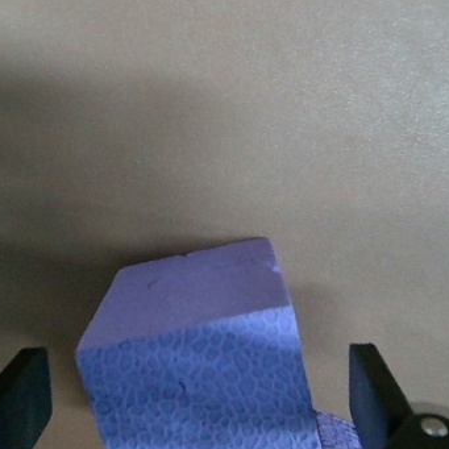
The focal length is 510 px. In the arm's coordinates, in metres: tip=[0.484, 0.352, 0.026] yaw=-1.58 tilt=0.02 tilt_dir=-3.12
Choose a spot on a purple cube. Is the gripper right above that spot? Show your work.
Purple cube: at (192, 370)
Spot straight below the gripper: (201, 353)
Offset right in the image ≈ 0.000 m
Offset up in the image ≈ 0.011 m (measured parallel to the ground, though from here the point appears below the landing spot)
Image right, in the arm's axes = (cos(yaw), sin(yaw)) = (cos(-1.58), sin(-1.58)) = (-0.009, -1.000)
Image up, in the arm's axes = (-sin(yaw), cos(yaw)) = (1.000, -0.009)
Move = offset right × image right + offset up × image up = 0.000 × (-0.009, -1.000) + 0.011 × (1.000, -0.009) = (0.011, 0.000) m
Goal = tip + move = (0.484, 0.352) + (0.011, 0.000) = (0.495, 0.352) m
Distance to move = √(0.011² + 0.000²) = 0.011 m
Lined up (within 0.02 m)? 0.011 < 0.02, so yes
